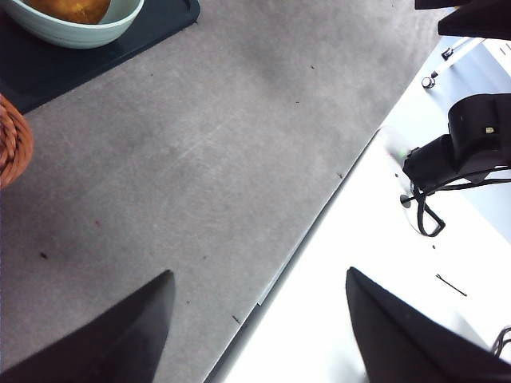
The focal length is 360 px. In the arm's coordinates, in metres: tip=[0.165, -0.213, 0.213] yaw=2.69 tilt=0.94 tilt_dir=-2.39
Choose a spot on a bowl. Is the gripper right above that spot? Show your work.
Bowl: pixel (71, 36)
Spot straight below the gripper: (153, 341)
Gap right in the picture ≈ -0.104 m
Gap up in the picture ≈ 0.214 m
Picture right, in the arm's axes = (cos(yaw), sin(yaw)) = (cos(2.69), sin(2.69)) = (-0.900, 0.436)
Picture up, in the arm's axes = (-sin(yaw), cos(yaw)) = (-0.436, -0.900)
Move = gap right × picture right + gap up × picture up = -0.104 × (-0.900, 0.436) + 0.214 × (-0.436, -0.900) = (0.000, -0.238) m
Goal = tip + move = (0.165, -0.213) + (0.000, -0.238) = (0.165, -0.451) m
Length of the move = √(0.000² + (-0.238)²) = 0.238 m
Lined up (within 0.02 m)? 0.238 ≥ 0.02, so no
